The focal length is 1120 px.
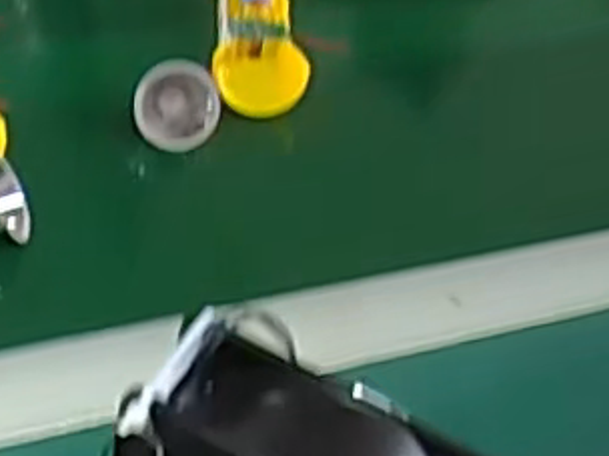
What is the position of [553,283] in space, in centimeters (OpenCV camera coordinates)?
(11.7, 2.5, 55.6)

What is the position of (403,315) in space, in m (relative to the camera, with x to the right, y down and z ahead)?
(0.045, 0.040, 0.533)

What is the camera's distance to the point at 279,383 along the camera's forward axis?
1.152 ft

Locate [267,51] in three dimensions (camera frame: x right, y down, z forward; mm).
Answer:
(-21, -102, 640)

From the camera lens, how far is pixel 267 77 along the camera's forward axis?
621mm

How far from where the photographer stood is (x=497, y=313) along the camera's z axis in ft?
1.750

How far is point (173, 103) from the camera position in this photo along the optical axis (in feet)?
1.980

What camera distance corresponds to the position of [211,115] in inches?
23.16

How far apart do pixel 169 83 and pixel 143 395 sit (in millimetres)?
317

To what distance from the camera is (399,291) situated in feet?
1.787

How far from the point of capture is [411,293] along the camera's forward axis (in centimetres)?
54.3

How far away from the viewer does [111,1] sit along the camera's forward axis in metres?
0.892

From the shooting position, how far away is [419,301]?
1.768 feet
